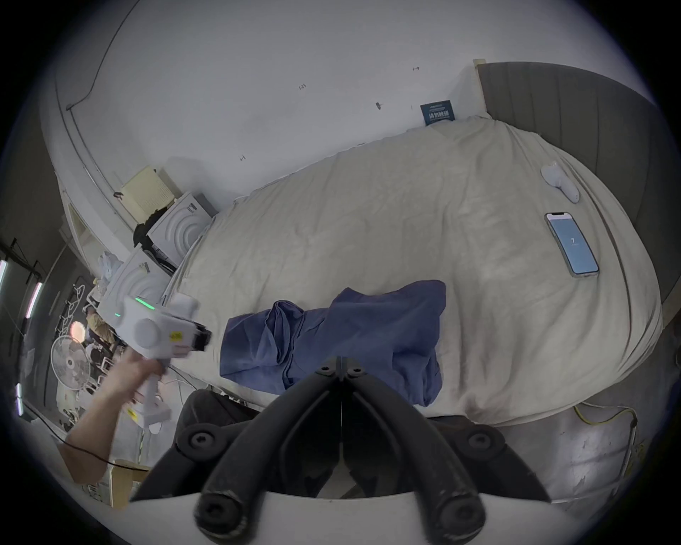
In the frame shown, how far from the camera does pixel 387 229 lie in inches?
16.07

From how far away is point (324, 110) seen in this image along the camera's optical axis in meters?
0.903

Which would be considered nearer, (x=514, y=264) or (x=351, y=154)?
(x=514, y=264)

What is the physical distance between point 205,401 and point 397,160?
3.021 ft

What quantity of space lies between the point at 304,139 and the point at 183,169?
3.905 feet

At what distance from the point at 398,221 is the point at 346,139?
92.0cm

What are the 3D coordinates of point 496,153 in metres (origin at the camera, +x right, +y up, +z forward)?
(0.448, 0.341, 0.395)

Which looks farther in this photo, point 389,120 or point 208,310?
point 389,120

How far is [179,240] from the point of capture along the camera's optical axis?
1217 mm

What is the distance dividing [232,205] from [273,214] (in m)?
0.829

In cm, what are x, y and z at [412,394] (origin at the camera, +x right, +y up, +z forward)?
(7.4, -12.5, 17.5)

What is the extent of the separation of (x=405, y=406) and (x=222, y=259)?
821 mm

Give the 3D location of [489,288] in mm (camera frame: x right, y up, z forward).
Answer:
(215, -23, 239)

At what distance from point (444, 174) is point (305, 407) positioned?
55.7cm

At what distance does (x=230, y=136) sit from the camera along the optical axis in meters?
1.057

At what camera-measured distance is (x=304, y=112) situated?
922 mm

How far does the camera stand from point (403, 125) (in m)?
0.900

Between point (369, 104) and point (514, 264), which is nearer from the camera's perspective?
point (514, 264)

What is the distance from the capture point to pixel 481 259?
271 mm

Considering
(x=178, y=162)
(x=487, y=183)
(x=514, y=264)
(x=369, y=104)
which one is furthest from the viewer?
(x=178, y=162)

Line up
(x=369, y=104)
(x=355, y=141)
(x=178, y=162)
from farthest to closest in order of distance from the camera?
(x=178, y=162), (x=355, y=141), (x=369, y=104)

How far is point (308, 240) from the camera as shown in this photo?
51.2 cm

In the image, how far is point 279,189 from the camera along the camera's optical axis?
981 millimetres
